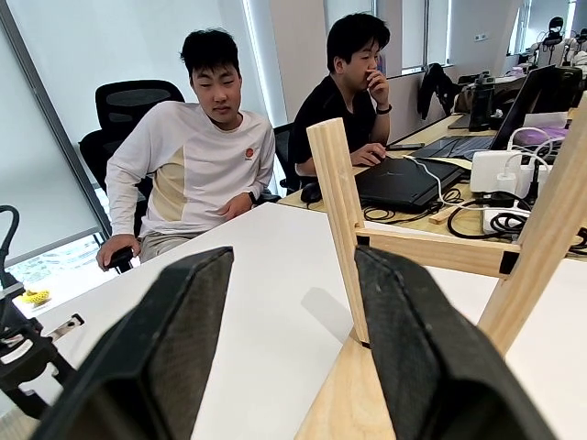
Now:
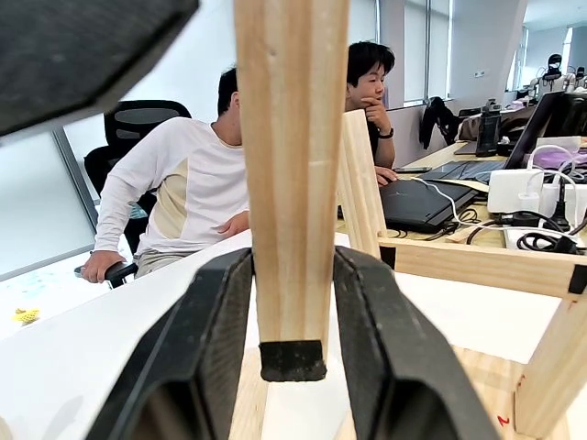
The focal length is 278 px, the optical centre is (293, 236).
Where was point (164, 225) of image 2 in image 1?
[164, 209]
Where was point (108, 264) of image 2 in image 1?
[116, 247]
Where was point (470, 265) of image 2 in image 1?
[427, 251]
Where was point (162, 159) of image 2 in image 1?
[156, 145]
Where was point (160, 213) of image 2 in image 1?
[159, 198]
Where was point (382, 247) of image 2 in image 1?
[358, 237]
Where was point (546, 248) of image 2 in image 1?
[515, 227]
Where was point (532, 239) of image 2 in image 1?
[504, 219]
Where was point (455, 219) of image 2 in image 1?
[439, 199]
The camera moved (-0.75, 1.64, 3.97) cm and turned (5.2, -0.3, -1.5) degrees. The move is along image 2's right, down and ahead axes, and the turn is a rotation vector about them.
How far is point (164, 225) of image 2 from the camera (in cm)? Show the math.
Match in image 1: (164, 209)
Lens distortion: small
Without the rotation = (164, 209) rotated by (-5.2, 0.3, 1.5) degrees = (167, 231)
Parallax in y = 231 - 225 = 6 px, too small to triangulate
Estimated depth ≈ 96.6 cm
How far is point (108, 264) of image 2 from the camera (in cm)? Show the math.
Match in image 1: (116, 247)
Lens distortion: small
Without the rotation = (116, 247) rotated by (-5.2, 0.3, 1.5) degrees = (116, 268)
Parallax in x = 116 - 108 = 8 px, too small to triangulate
Estimated depth ≈ 86.1 cm
